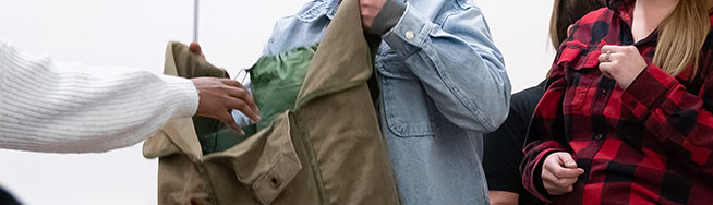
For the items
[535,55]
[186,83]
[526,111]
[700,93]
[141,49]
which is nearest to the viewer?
[186,83]

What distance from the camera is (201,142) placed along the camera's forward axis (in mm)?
2020

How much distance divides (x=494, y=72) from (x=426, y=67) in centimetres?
13

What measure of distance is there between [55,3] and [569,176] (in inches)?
66.5

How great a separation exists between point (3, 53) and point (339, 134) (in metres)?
0.62

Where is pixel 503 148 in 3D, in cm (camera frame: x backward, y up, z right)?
(-274, -10, 32)

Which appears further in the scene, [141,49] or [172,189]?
[141,49]

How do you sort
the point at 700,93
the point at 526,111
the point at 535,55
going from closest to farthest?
1. the point at 700,93
2. the point at 526,111
3. the point at 535,55

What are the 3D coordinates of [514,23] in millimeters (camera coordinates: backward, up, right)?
(-4518, 284, 562)

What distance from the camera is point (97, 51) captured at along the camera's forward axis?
3340mm

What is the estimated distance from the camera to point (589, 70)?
2.13 meters

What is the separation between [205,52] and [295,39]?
4.49 ft

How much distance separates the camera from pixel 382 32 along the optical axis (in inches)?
78.9

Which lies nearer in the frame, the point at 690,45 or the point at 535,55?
the point at 690,45

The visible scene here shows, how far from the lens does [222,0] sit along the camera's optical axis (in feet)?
12.0

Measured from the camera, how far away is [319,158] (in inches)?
76.7

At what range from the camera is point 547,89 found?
2234 millimetres

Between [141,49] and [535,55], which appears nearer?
[141,49]

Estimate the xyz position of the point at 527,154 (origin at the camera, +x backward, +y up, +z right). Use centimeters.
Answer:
(-225, -9, 30)

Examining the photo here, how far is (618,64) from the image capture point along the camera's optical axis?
6.52 ft

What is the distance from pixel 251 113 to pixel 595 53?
613 mm

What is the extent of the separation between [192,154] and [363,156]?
0.27 m

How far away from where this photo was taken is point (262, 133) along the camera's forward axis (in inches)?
76.5
